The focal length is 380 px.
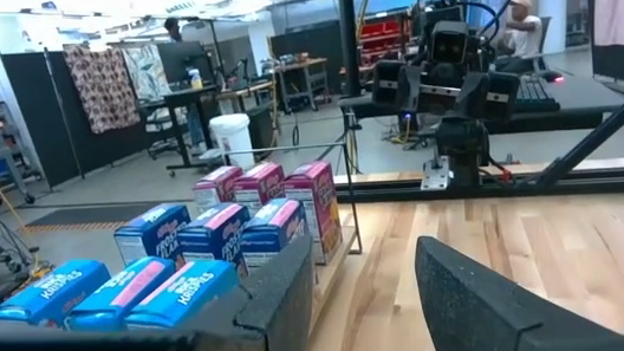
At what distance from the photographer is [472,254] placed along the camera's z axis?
53.2 cm

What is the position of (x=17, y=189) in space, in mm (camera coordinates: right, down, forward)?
(-3545, 174, 4741)

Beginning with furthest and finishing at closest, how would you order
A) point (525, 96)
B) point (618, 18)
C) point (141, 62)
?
1. point (141, 62)
2. point (618, 18)
3. point (525, 96)

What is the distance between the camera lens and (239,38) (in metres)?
5.29

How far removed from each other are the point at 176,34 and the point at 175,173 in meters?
1.84

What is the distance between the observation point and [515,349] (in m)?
0.06

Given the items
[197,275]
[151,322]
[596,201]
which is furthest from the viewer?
[596,201]

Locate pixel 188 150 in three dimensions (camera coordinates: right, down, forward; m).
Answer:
(-1.625, -0.325, 5.153)

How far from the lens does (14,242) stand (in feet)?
9.87

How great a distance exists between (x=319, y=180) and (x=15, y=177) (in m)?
5.45

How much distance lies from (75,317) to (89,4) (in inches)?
235.51

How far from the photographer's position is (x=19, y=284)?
2.63m

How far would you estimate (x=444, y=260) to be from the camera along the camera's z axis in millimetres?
86

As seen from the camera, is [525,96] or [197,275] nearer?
[197,275]

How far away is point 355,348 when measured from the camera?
0.41 m

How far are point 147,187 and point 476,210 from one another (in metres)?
4.33

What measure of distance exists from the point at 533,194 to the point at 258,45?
5.16 meters

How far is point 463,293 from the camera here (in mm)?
73

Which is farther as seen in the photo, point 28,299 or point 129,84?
point 129,84

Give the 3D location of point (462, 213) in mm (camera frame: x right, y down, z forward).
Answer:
(265, 67, 658)

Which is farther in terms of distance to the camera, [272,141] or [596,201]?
[272,141]

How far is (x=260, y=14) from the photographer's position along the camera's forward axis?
526.7 centimetres

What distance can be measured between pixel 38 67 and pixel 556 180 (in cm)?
590.8
